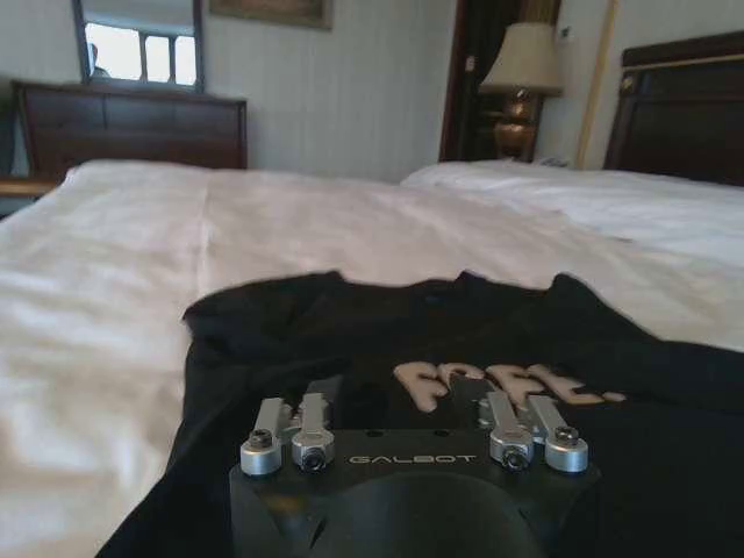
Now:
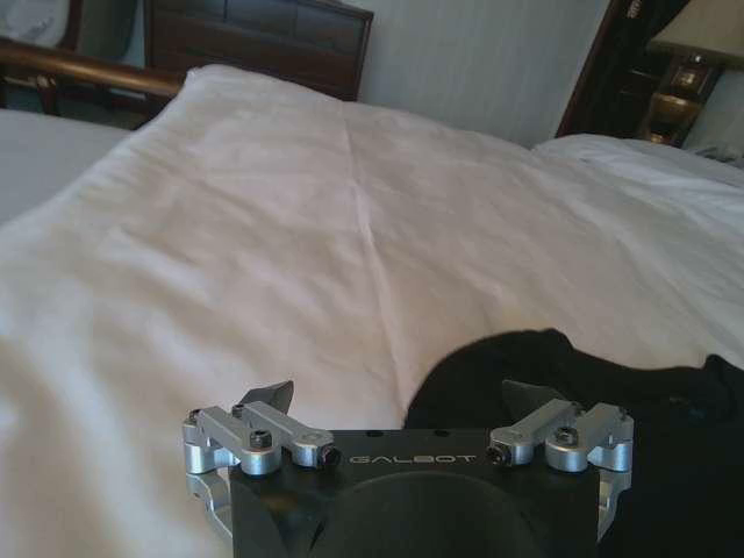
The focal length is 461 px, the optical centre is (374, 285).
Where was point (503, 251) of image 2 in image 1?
[324, 241]
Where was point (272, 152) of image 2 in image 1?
[135, 210]
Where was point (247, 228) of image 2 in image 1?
[102, 254]
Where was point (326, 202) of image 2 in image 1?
[175, 232]
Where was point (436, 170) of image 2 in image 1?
[285, 203]
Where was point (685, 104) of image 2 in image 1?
[521, 129]
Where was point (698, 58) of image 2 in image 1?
[520, 93]
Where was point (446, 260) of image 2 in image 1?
[270, 251]
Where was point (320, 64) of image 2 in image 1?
[205, 151]
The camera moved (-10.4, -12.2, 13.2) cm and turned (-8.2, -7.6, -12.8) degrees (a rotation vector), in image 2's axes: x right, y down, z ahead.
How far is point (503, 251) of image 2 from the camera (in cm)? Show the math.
In image 1: (324, 241)
Lens distortion: small
With the camera's turn undone = (324, 241) rotated by (8.2, 7.6, 12.8) degrees = (403, 170)
Parallax in x = 403 - 503 = -100 px
Pixels from centre = 403 - 374 = 29 px
Depth = (focal length * move right - pixels from centre * move ahead) / parallax = (461 * (-10.4) - 29 * 13.2) / (-100) = (-4794.4 - 382.8) / (-100) = -5177.2 / (-100) = 51.8 cm
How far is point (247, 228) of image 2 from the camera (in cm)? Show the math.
In image 1: (102, 254)
Lens distortion: small
With the camera's turn undone = (102, 254) rotated by (8.2, 7.6, 12.8) degrees = (192, 140)
Parallax in y = 140 - 228 = -88 px
Pixels from centre = 140 - 285 = -145 px
Depth = (focal length * move down - pixels from centre * move ahead) / parallax = (461 * (-12.2) - (-145) * 13.2) / (-88) = (-5624.2 - (-1914)) / (-88) = -3710.2 / (-88) = 42.2 cm
